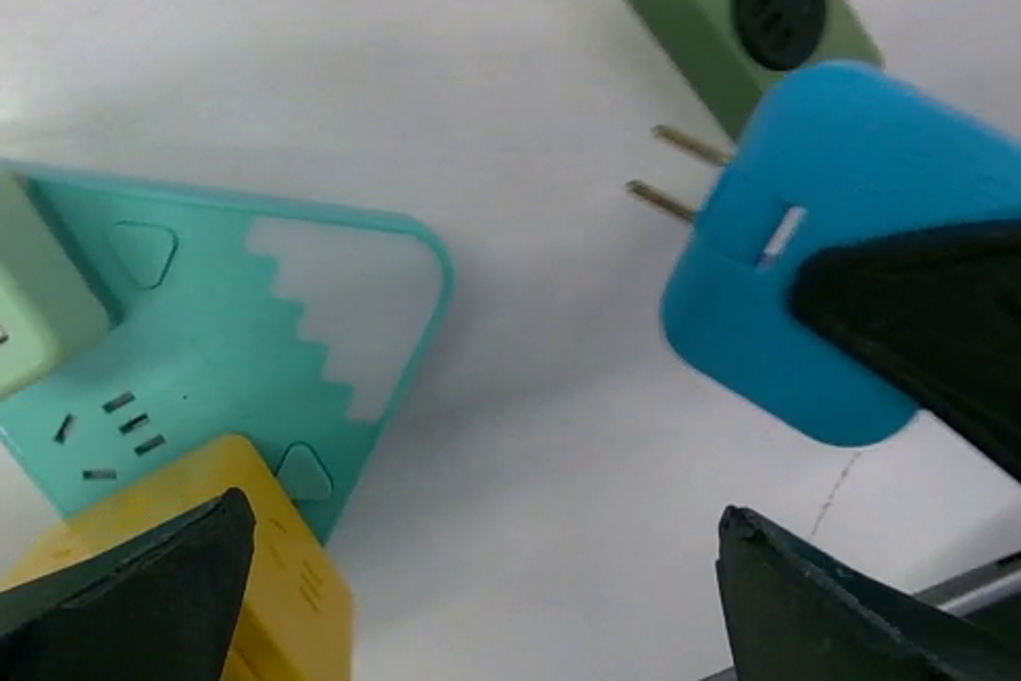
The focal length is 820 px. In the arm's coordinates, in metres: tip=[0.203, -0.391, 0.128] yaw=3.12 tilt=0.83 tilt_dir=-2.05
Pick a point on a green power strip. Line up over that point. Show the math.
Green power strip: pixel (746, 3)
Going straight down, the gripper lands at: (364, 446)
Gap right in the picture ≈ 0.118 m
Gap up in the picture ≈ 0.130 m
Picture right, in the arm's axes = (cos(yaw), sin(yaw)) = (cos(3.12), sin(3.12)) = (-1.000, 0.022)
Picture up, in the arm's axes = (-sin(yaw), cos(yaw)) = (-0.022, -1.000)
Move = gap right × picture right + gap up × picture up = 0.118 × (-1.000, 0.022) + 0.130 × (-0.022, -1.000) = (-0.121, -0.127) m
Goal = tip + move = (0.203, -0.391) + (-0.121, -0.127) = (0.082, -0.518) m
Length of the move = √((-0.121)² + (-0.127)²) = 0.175 m
Lined up before moving (within 0.02 m)? 0.175 ≥ 0.02, so no
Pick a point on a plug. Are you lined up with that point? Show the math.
Plug: pixel (892, 159)
Going straight down, the gripper lands at: (364, 446)
Gap right in the picture ≈ 0.066 m
Gap up in the picture ≈ 0.064 m
Picture right, in the arm's axes = (cos(yaw), sin(yaw)) = (cos(3.12), sin(3.12)) = (-1.000, 0.022)
Picture up, in the arm's axes = (-sin(yaw), cos(yaw)) = (-0.022, -1.000)
Move = gap right × picture right + gap up × picture up = 0.066 × (-1.000, 0.022) + 0.064 × (-0.022, -1.000) = (-0.067, -0.063) m
Goal = tip + move = (0.203, -0.391) + (-0.067, -0.063) = (0.136, -0.454) m
Length of the move = √((-0.067)² + (-0.063)²) = 0.092 m
Lined up (within 0.02 m)? 0.092 ≥ 0.02, so no
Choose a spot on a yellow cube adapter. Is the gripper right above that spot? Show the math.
Yellow cube adapter: pixel (255, 648)
Going straight down, the gripper lands at: (364, 446)
Gap right in the picture ≈ -0.038 m
Gap up in the picture ≈ -0.027 m
Picture right, in the arm's axes = (cos(yaw), sin(yaw)) = (cos(3.12), sin(3.12)) = (-1.000, 0.022)
Picture up, in the arm's axes = (-sin(yaw), cos(yaw)) = (-0.022, -1.000)
Move = gap right × picture right + gap up × picture up = -0.038 × (-1.000, 0.022) + (-0.027) × (-0.022, -1.000) = (0.039, 0.026) m
Goal = tip + move = (0.203, -0.391) + (0.039, 0.026) = (0.242, -0.365) m
Length of the move = √(0.039² + 0.026²) = 0.047 m
Lined up (within 0.02 m)? 0.047 ≥ 0.02, so no
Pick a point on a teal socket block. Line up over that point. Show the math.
Teal socket block: pixel (246, 336)
Going straight down, the gripper lands at: (364, 446)
Gap right in the picture ≈ -0.030 m
Gap up in the picture ≈ 0.029 m
Picture right, in the arm's axes = (cos(yaw), sin(yaw)) = (cos(3.12), sin(3.12)) = (-1.000, 0.022)
Picture up, in the arm's axes = (-sin(yaw), cos(yaw)) = (-0.022, -1.000)
Move = gap right × picture right + gap up × picture up = -0.030 × (-1.000, 0.022) + 0.029 × (-0.022, -1.000) = (0.029, -0.030) m
Goal = tip + move = (0.203, -0.391) + (0.029, -0.030) = (0.232, -0.421) m
Length of the move = √(0.029² + (-0.030)²) = 0.042 m
Lined up before moving (within 0.02 m)? 0.042 ≥ 0.02, so no
